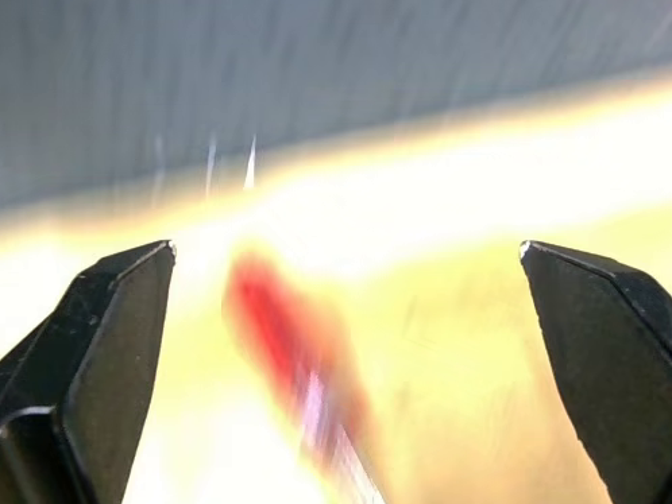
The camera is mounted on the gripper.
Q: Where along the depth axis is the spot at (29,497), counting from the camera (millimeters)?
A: Around 61 millimeters
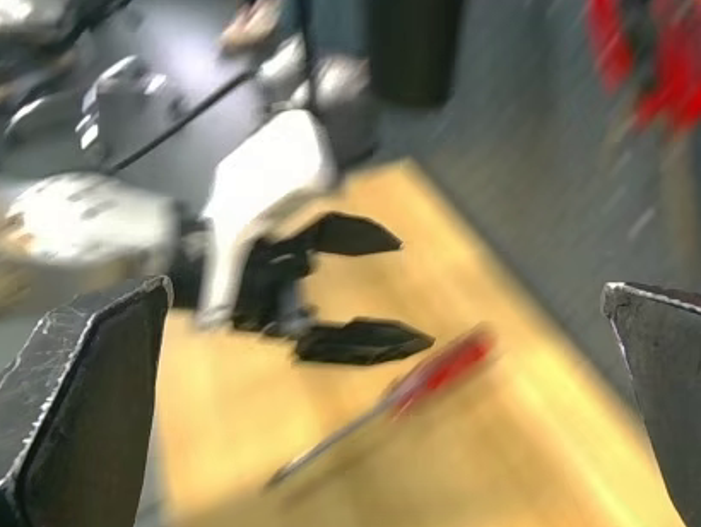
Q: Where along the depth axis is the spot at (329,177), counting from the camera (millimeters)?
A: Around 307 millimeters
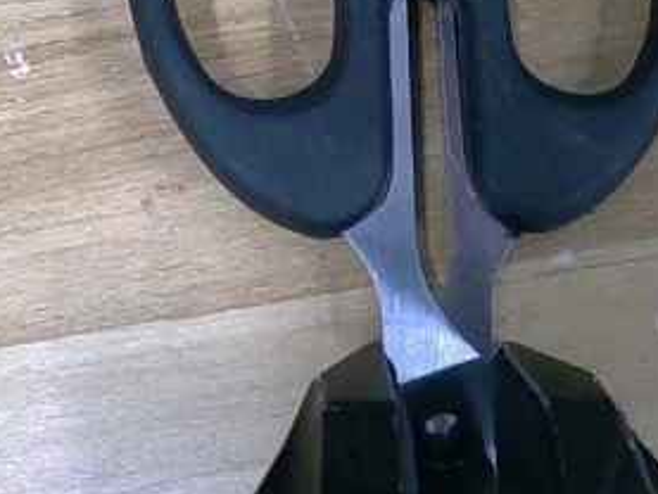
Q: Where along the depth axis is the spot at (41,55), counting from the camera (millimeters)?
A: Around 119 millimeters
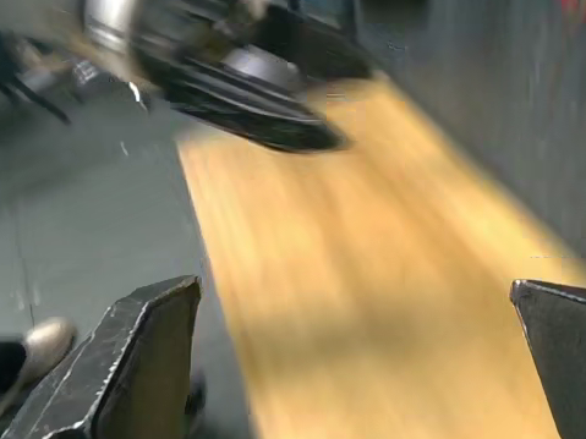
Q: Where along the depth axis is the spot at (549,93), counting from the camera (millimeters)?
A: Around 352 millimeters
